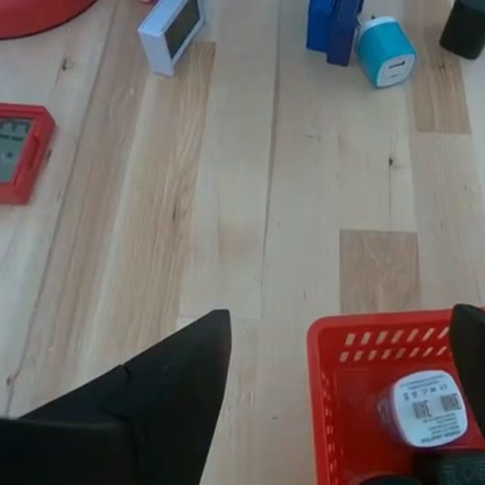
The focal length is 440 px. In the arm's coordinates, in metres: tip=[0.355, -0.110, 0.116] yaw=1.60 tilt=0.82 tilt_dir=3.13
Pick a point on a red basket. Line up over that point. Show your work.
Red basket: at (371, 349)
Where the gripper would land: (326, 375)
Error right in the picture ~ 0.024 m
Error up in the picture ~ 0.017 m
Picture right, in the arm's axes = (cos(yaw), sin(yaw)) = (cos(1.60), sin(1.60)) = (-0.029, 1.000)
Picture up, in the arm's axes = (-sin(yaw), cos(yaw)) = (-1.000, -0.029)
Move = error right * picture right + error up * picture up = 0.024 * (-0.029, 1.000) + 0.017 * (-1.000, -0.029) = (-0.018, 0.024) m
Target = tip + move = (0.355, -0.110) + (-0.018, 0.024) = (0.337, -0.086) m
Distance to move = sqrt((-0.018)**2 + 0.024**2) = 0.030 m
Lined up already (within 0.02 m)? 0.030 >= 0.02, so no
